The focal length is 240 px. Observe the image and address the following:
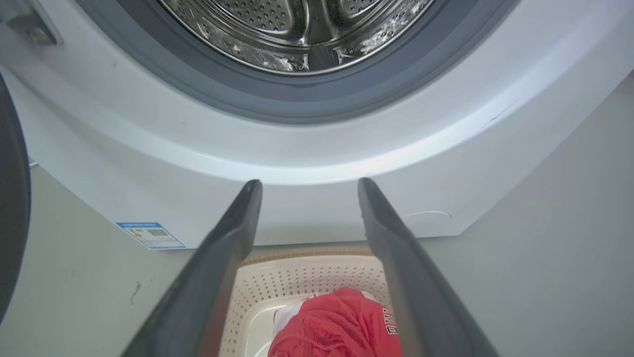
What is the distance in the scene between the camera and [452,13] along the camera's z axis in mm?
198

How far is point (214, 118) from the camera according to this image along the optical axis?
249mm

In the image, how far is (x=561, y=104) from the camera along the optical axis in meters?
0.226

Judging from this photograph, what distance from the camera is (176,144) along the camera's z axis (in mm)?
269

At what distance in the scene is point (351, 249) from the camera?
1.103 feet

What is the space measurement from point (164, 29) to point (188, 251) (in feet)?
1.275

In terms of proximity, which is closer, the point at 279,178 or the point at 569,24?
the point at 569,24

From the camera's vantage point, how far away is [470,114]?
0.825 ft

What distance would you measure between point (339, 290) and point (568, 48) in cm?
39.0

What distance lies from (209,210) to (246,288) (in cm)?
13.2

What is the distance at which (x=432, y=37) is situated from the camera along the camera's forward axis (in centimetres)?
21.2

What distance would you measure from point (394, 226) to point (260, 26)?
0.585 meters

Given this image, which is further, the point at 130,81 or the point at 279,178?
the point at 279,178

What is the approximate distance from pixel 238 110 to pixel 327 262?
23.8 centimetres

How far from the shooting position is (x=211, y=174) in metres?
0.285

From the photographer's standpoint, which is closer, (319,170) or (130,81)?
(130,81)

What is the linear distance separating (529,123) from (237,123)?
300mm

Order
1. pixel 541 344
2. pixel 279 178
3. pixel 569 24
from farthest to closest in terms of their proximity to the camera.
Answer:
pixel 541 344 > pixel 279 178 > pixel 569 24

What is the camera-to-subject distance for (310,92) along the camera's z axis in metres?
0.258

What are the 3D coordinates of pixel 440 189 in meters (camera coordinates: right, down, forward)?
(0.171, 0.025, 0.333)

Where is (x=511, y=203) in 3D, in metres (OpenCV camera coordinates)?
(0.455, 0.074, 0.554)

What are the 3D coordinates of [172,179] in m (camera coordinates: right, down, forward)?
(-0.169, 0.010, 0.287)

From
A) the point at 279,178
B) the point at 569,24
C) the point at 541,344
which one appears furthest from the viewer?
the point at 541,344
